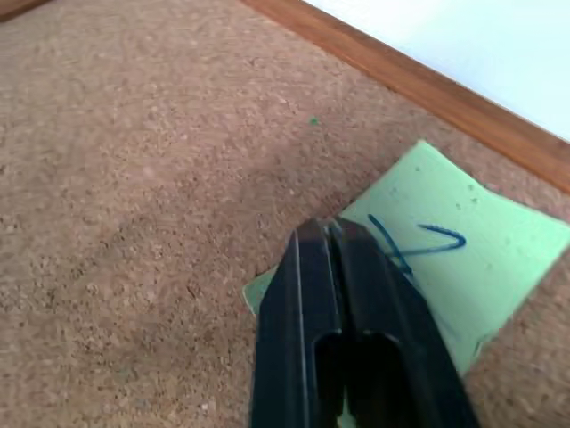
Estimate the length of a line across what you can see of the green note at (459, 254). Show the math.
Real size ~ 5.1 cm
Edge pixels: (374, 184), (520, 304)
Size in pixels = sqrt((520 - 374)**2 + (304 - 184)**2) = 189 px
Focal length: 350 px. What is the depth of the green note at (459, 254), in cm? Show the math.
Distance = focal length * real size / size in pixels = 350 * 5.1 / 189 = 9.4 cm
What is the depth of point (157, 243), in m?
0.10
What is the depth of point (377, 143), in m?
0.12
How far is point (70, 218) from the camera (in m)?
0.11
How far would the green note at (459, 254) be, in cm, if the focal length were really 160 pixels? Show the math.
Distance = focal length * real size / size in pixels = 160 * 5.1 / 189 = 4.3 cm
